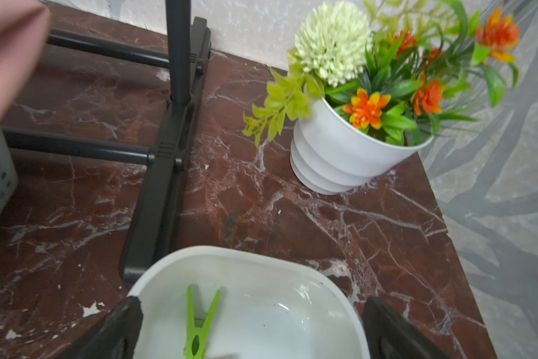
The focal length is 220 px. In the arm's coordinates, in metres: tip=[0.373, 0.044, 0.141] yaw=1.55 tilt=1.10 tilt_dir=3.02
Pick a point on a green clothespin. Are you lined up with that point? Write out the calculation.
Green clothespin: at (198, 327)
Where the gripper would land if lowered vertically: (222, 329)
Gap right in the picture ≈ -0.020 m
Gap up in the picture ≈ 0.001 m
Picture right, in the arm's axes = (cos(yaw), sin(yaw)) = (cos(1.55), sin(1.55)) = (0.021, 1.000)
Picture up, in the arm's axes = (-sin(yaw), cos(yaw)) = (-1.000, 0.021)
Move = gap right * picture right + gap up * picture up = -0.020 * (0.021, 1.000) + 0.001 * (-1.000, 0.021) = (-0.001, -0.020) m
Target = tip + move = (0.373, 0.044) + (-0.001, -0.020) = (0.372, 0.024) m
Length of the move = sqrt((-0.001)^2 + (-0.020)^2) = 0.02002 m
Lined up (within 0.02 m)? 0.02002 >= 0.02, so no
